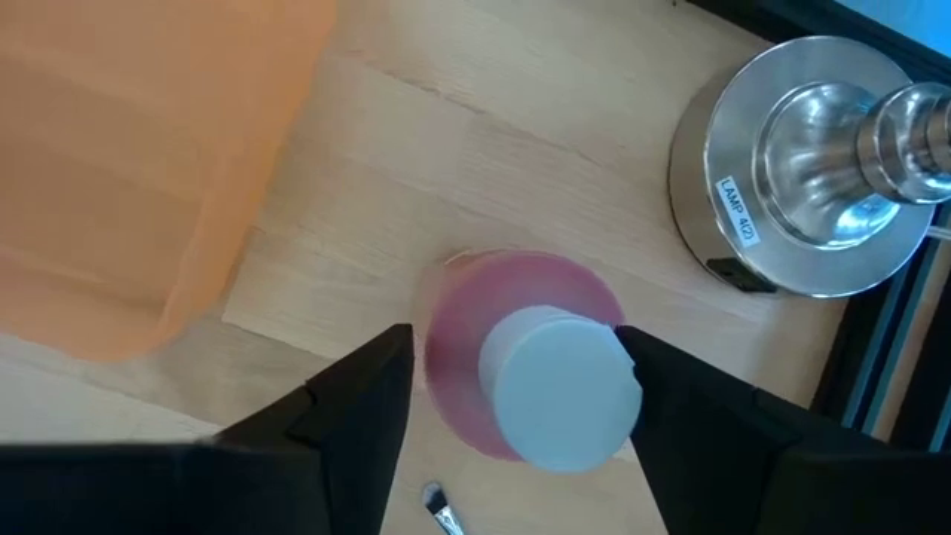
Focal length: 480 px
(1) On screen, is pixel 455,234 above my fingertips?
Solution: Yes.
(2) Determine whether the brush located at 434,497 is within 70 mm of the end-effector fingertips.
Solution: No.
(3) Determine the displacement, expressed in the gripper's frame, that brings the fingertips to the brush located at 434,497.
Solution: 30 mm to the left / 141 mm down / 91 mm forward.
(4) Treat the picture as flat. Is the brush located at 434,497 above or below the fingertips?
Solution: Below.
